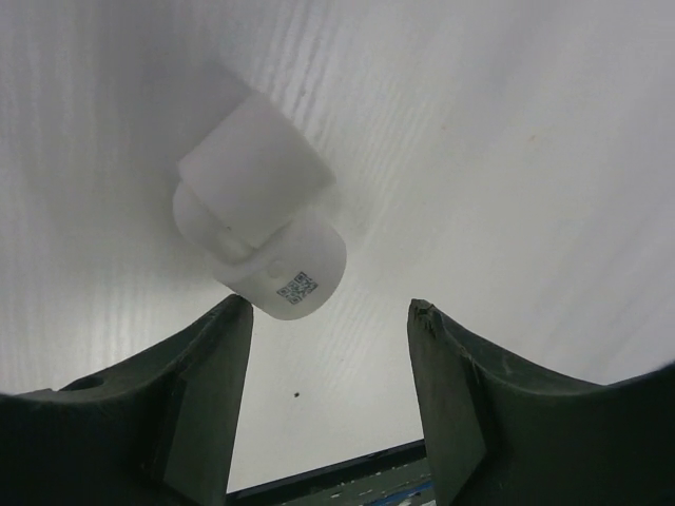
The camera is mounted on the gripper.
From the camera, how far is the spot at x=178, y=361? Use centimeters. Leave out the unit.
8.8
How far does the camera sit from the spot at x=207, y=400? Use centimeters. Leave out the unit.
9.8
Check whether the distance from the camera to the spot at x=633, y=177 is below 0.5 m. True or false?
True.
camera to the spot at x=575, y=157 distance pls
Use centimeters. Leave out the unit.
20.5
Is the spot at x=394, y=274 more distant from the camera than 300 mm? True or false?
False.
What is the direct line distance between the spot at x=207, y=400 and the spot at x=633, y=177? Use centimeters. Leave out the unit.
26.2
